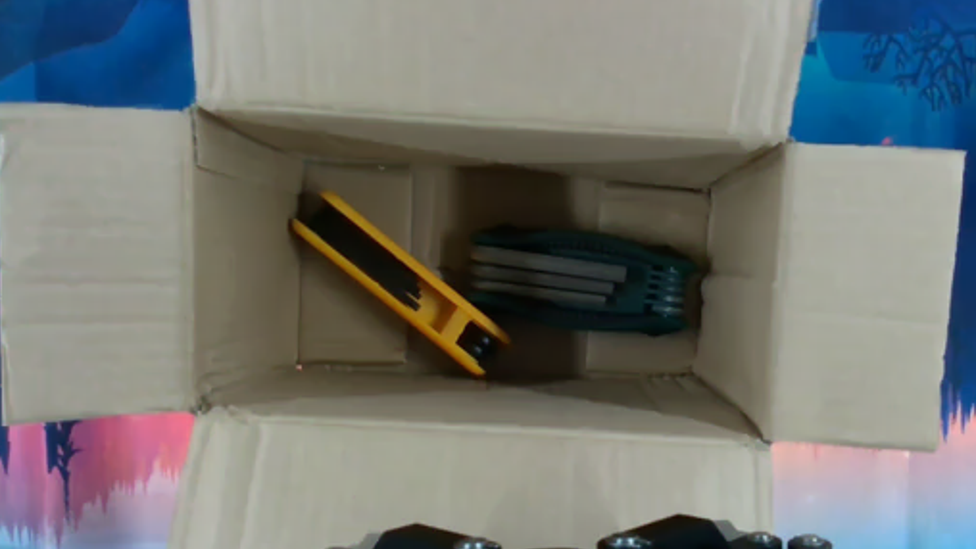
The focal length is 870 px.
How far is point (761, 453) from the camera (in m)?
0.306
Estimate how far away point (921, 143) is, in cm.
44.5
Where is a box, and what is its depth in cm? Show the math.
Pixel: (481, 87)
Edge pixels: (0, 264), (951, 264)
Size in pixels = 951 − 0 = 951 px
Actual size ≈ 31.2 cm
Depth = focal length × actual size ÷ size in pixels = 870 × 31.2 ÷ 951 = 28.5 cm
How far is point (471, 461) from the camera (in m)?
0.301
